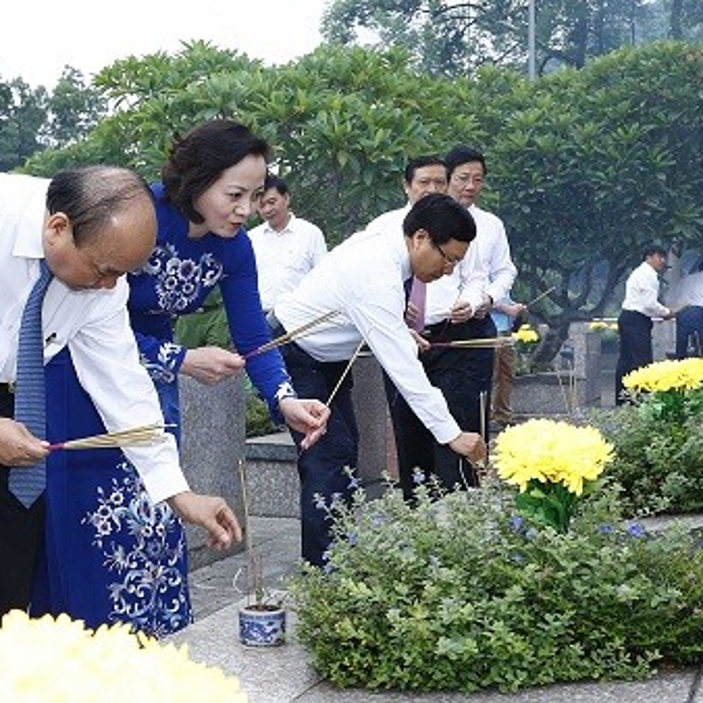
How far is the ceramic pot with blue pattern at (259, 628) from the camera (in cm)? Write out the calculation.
Opposite edges: (238, 625), (286, 625)
Real size ≈ 11.2 cm
Size in the image = 286 - 238 = 48 px
Focal length ≈ 1600 px
Distance from the camera = focal length · real size / size in the image = 1600 · 11.2 / 48 = 373.3 cm
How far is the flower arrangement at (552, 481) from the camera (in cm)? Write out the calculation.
Opposite edges: (593, 426), (529, 520)
Real size ≈ 27.1 cm
Size in the image = √((593 - 529)² + (520 - 426)²) = 114 px
Distance from the camera = focal length · real size / size in the image = 1600 · 27.1 / 114 = 380.4 cm
